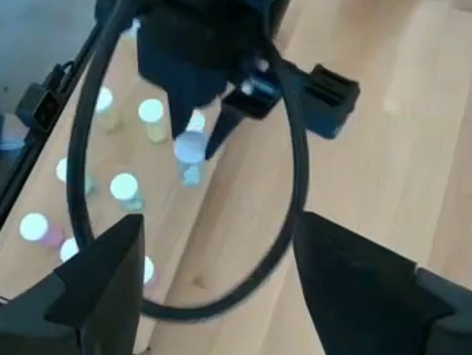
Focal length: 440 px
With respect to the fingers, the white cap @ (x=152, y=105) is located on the left.
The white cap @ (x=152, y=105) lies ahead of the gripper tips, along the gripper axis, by 35.5 cm.
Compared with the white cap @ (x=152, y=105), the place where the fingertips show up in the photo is lower.
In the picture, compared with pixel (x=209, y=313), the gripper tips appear higher.
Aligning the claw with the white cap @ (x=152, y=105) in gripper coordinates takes 4.2 cm left and 4.9 cm down.
